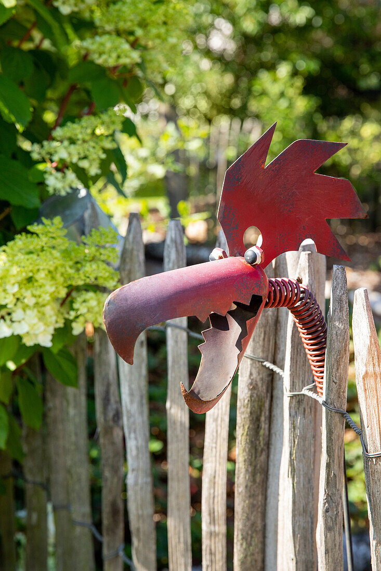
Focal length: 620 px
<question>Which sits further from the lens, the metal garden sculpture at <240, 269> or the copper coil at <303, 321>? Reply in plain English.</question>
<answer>Depth comparison of the copper coil at <303, 321> and the metal garden sculpture at <240, 269>: the farther is the copper coil.</answer>
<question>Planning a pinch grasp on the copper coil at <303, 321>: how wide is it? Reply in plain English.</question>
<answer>The copper coil at <303, 321> is approximately 36 mm in width.</answer>
